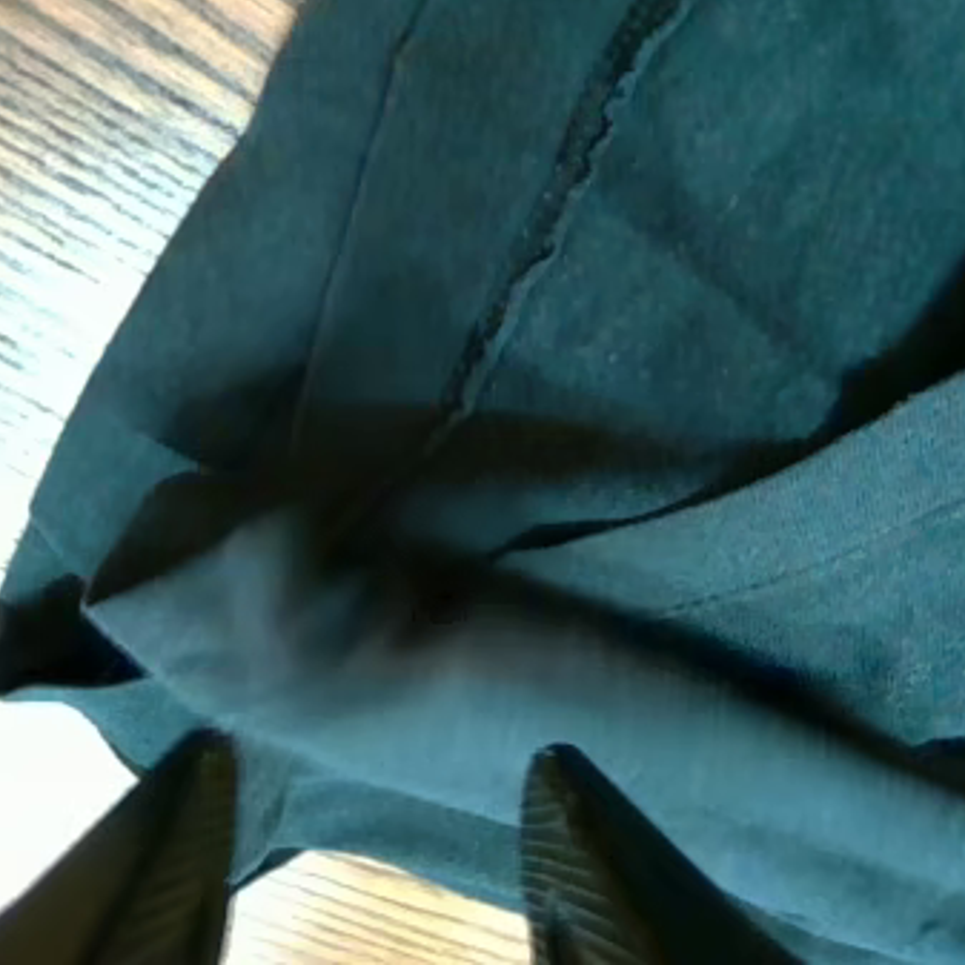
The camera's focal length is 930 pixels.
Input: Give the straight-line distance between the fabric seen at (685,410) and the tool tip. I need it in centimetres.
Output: 6.8 centimetres.
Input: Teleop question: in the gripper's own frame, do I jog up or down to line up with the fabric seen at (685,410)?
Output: Up.
